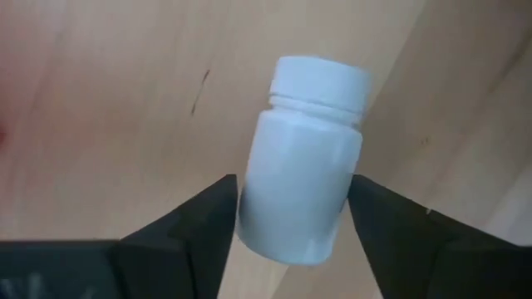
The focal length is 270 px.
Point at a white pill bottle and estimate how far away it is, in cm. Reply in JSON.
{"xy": [303, 158], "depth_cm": 8.6}
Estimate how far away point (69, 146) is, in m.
0.12
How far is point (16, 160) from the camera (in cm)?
12.0
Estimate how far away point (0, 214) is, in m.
0.12
